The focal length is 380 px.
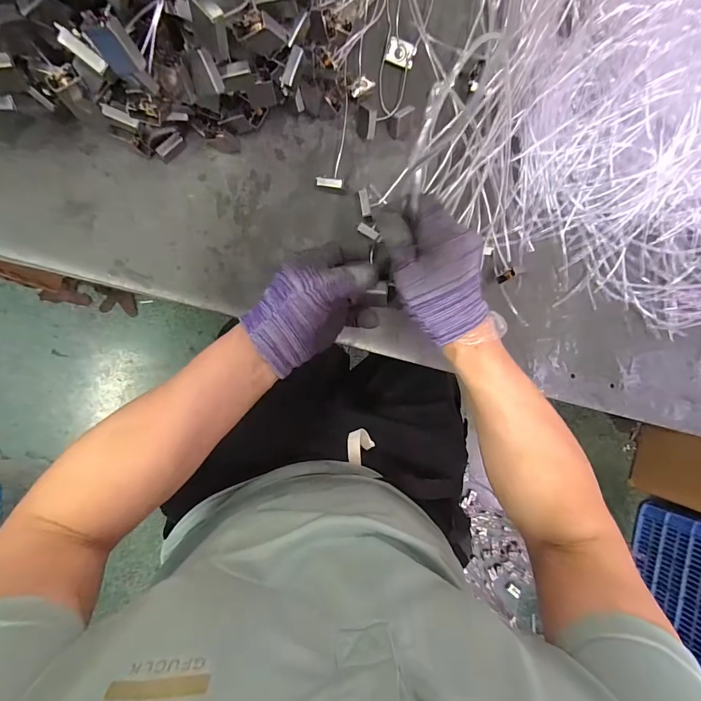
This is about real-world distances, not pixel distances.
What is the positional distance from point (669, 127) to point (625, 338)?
26.5 cm

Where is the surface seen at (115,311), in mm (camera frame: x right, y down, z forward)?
(-697, -117, 1127)

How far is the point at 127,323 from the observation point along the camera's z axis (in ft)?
3.75

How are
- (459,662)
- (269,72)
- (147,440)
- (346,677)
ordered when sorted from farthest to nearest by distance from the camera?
(269,72)
(147,440)
(459,662)
(346,677)

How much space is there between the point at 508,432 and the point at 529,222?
32.2cm

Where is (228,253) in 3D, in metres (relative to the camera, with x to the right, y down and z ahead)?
(-0.148, -0.118, 0.463)

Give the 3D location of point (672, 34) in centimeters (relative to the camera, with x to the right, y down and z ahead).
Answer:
(37.0, -36.3, 43.7)

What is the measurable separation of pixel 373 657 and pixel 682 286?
24.03 inches

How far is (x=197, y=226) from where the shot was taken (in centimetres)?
46.0

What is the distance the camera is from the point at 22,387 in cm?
109.7

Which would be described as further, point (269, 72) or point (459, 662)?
point (269, 72)

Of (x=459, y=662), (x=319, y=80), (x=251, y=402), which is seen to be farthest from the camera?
(x=319, y=80)

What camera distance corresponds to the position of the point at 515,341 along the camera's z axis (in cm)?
51.2

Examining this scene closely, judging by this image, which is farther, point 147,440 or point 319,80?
point 319,80

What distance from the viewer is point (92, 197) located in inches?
17.49

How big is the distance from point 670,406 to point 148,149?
0.76m

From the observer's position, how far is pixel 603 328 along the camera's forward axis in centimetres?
53.8

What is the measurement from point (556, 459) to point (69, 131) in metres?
0.62

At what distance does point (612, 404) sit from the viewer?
1.772 feet

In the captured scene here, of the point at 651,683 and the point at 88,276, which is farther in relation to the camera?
the point at 88,276

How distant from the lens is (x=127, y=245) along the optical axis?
0.44 m

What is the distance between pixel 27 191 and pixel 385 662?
1.866ft

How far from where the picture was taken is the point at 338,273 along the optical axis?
302 mm
